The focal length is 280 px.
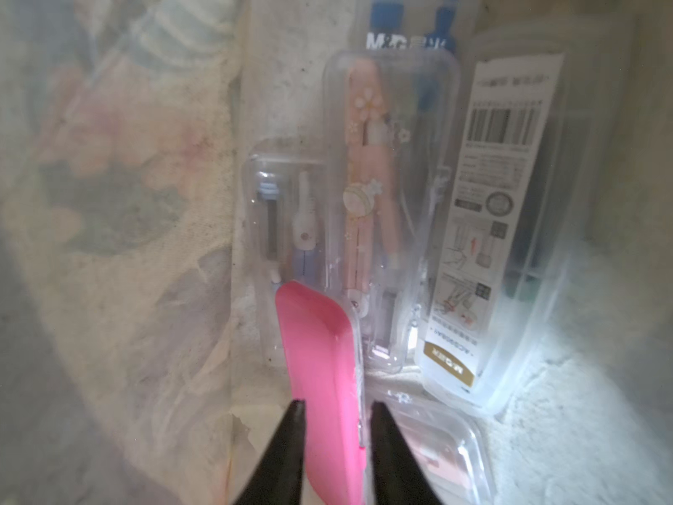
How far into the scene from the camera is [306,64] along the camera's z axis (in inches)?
5.28

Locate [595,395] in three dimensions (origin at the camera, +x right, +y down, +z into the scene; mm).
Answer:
(102, 52, 108)

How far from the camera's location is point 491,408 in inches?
4.87

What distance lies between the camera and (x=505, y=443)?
0.129 m

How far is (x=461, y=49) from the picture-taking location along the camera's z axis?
4.13 inches

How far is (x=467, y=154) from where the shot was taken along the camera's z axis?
0.345 feet

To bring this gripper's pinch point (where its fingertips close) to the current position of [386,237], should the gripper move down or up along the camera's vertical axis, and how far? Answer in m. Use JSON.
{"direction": "up", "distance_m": 0.057}

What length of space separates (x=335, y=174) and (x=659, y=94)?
109 millimetres

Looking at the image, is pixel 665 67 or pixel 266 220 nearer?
pixel 665 67

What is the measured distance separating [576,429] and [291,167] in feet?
0.535

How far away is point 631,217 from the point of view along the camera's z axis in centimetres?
9.3

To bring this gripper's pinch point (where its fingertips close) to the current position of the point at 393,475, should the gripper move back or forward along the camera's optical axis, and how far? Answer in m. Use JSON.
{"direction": "back", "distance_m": 0.032}

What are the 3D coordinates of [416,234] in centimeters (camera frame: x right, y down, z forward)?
(3.5, -0.7, 12.1)

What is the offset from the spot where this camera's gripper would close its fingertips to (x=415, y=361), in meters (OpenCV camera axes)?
(0.035, -0.002, 0.040)

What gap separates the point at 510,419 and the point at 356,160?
0.421 ft

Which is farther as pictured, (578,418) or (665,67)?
(578,418)

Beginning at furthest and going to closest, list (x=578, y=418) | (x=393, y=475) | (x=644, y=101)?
(x=578, y=418) → (x=644, y=101) → (x=393, y=475)

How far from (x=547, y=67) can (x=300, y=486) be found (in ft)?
0.459

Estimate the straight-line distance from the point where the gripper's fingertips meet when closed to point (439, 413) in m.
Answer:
0.064

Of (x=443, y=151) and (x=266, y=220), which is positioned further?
(x=266, y=220)

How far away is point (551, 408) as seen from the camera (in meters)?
0.116

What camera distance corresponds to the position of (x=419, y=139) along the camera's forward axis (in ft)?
0.372

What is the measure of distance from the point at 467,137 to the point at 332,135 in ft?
0.183

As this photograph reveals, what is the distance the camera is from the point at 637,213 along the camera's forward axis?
0.302ft

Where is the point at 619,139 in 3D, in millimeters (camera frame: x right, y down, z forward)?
(93, -35, 90)

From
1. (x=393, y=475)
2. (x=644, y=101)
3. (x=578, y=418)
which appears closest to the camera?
(x=393, y=475)

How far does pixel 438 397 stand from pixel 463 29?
0.145m
